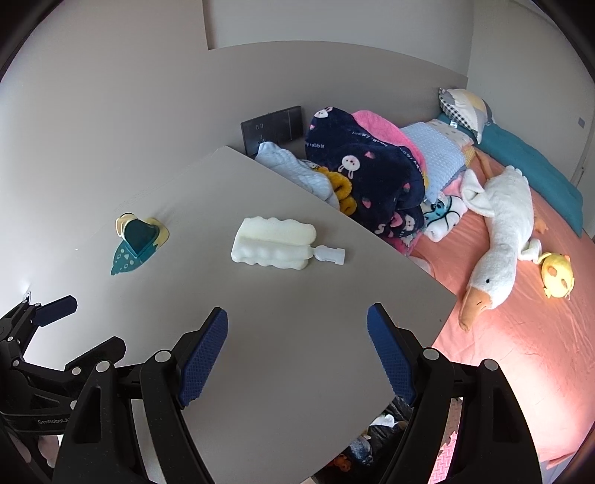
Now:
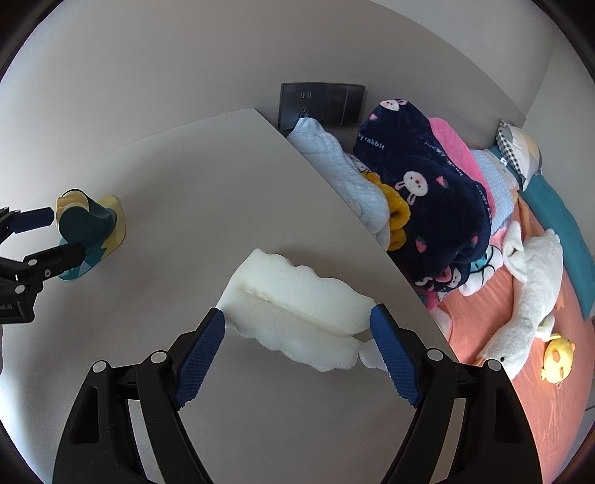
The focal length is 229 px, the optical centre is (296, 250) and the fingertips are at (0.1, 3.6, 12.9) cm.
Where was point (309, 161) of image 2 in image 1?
[274, 170]
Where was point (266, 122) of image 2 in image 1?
[237, 152]
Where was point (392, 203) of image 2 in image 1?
[334, 180]
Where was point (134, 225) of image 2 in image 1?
[173, 228]
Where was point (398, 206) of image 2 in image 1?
[340, 181]
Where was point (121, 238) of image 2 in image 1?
[166, 237]
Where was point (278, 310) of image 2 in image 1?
[265, 242]
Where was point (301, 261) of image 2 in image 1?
[270, 216]
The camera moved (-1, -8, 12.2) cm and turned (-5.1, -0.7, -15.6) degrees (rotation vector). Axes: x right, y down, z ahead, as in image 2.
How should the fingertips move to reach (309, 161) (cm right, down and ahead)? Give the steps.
In image 1: (274, 170)
Lens distortion: too large to triangulate
Depth by eye ~ 31.6 cm
Right of the camera ~ 1.9 cm
Down from the camera ~ -13.0 cm
Offset = (right, down, depth) - fingertips = (1.9, -13.0, 31.6) - (0.1, 3.6, 12.9) = (1.8, -16.6, 18.7) cm
If I closed now, would that point be between the fingertips? no
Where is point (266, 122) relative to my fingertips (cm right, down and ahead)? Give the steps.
In image 1: (237, 152)
Lens distortion: too large to triangulate
Depth by eye ~ 26.8 cm
Right of the camera ~ -4.0 cm
Down from the camera ~ -17.0 cm
Offset = (right, down, depth) - fingertips = (-4.0, -17.0, 26.8) - (0.1, 3.6, 12.9) = (-4.1, -20.6, 13.9) cm
If I closed now, would that point be between the fingertips? no
